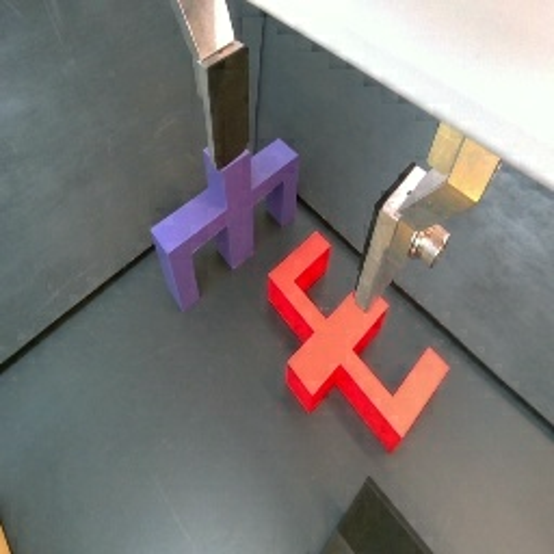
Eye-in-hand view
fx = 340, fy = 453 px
Prompt: Range to the point at (x=355, y=165), in inches? Digits only.
Response: 14.7

Prompt: Quick one: depth of the red notched block at (x=347, y=343), in inches? Digits only.
Response: 11.5

Prompt: Which is the more distant of the point at (x=288, y=453) and the point at (x=425, y=219)?
Response: point at (x=288, y=453)

Prompt: Distance of the red notched block at (x=347, y=343) relative to the point at (x=288, y=453), in inches? Digits only.
Response: 3.3

Prompt: Is the camera more than 16 inches away from the point at (x=66, y=462)? Reply YES or NO.
Response: NO

Prompt: How far back from the lens is the point at (x=221, y=347), in inches? Digits only.
Response: 12.8

Prompt: Checking: how far is the point at (x=161, y=239) from my camera right now, in inches? Digits only.
Response: 11.7

Prompt: How distant is the point at (x=66, y=462) from the point at (x=355, y=165), in inches? Digits only.
Response: 13.7

